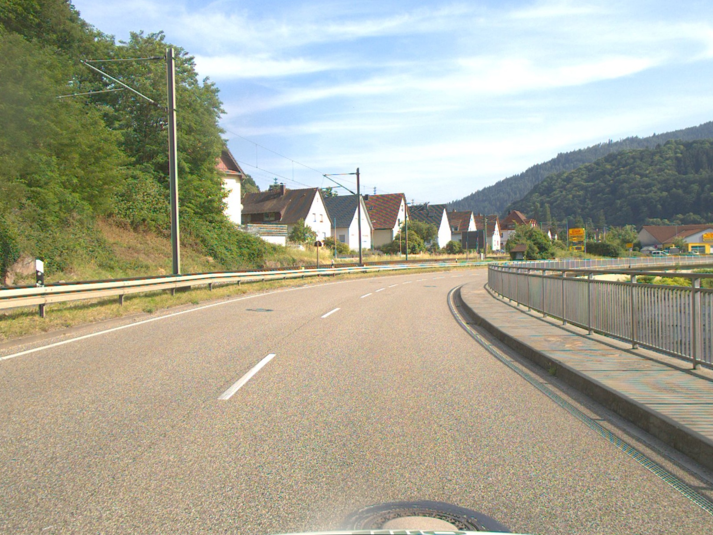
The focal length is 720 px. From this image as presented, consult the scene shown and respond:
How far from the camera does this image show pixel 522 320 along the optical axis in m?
16.8

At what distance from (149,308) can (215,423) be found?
498 inches

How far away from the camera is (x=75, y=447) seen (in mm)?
5807

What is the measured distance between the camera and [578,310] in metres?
14.7

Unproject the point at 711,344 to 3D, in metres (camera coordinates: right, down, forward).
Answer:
(4.40, 0.91, 8.85)

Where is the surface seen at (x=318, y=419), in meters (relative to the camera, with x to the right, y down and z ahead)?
(-0.37, 1.41, 7.04)

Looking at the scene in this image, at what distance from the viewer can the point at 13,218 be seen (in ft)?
89.9

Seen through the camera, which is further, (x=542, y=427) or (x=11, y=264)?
(x=11, y=264)

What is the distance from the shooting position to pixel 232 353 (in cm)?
1181

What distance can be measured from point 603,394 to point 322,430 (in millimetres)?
3626

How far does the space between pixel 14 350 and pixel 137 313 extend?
6.38 meters

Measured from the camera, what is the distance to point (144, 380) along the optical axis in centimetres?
905

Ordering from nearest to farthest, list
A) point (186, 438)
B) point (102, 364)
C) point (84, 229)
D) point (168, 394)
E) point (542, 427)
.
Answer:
point (186, 438) < point (542, 427) < point (168, 394) < point (102, 364) < point (84, 229)

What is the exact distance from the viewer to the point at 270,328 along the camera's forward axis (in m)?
16.1

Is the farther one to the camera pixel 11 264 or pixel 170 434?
pixel 11 264

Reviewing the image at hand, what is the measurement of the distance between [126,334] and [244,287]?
49.6ft

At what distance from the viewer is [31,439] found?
19.5ft

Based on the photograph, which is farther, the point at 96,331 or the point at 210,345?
the point at 96,331

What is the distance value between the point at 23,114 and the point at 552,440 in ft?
96.6

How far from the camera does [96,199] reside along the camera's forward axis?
36742mm

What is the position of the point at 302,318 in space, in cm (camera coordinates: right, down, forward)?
(-140, 126, 1873)

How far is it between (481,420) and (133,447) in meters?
3.31

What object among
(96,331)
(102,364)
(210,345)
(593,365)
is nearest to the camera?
(593,365)
